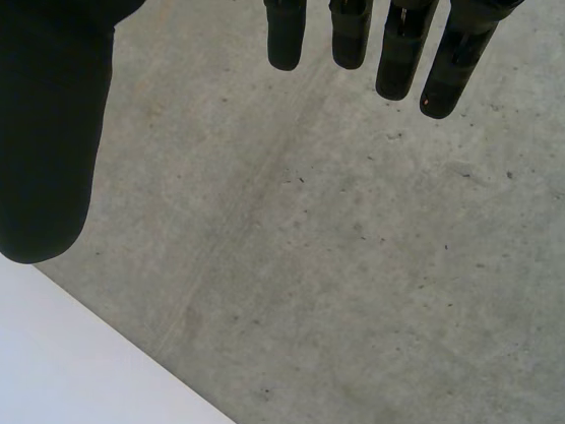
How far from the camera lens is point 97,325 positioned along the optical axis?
0.741 m

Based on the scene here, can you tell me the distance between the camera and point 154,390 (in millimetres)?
655

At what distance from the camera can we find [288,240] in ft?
2.341

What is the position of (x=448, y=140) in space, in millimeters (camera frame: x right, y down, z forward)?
(276, -118, 670)

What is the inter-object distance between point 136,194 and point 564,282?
29.47 inches

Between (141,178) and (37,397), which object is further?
(141,178)

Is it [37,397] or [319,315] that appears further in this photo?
[319,315]

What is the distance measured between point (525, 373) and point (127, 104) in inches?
33.55

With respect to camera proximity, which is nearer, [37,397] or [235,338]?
[37,397]

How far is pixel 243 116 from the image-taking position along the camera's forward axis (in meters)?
0.752

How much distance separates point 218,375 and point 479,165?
0.573m

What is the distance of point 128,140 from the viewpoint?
800 millimetres

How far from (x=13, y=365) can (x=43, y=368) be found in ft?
0.129

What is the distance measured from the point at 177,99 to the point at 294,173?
283 millimetres

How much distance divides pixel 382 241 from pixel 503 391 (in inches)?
11.37

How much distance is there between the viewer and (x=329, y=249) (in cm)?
69.7

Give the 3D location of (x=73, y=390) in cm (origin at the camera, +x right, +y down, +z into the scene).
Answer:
(-29.2, 25.0, 54.9)

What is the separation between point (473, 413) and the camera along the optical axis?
2.060ft

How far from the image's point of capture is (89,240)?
79.8cm

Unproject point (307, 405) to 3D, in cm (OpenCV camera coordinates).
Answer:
(4.2, 32.7, 68.2)

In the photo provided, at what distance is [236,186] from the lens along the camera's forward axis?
0.743 meters
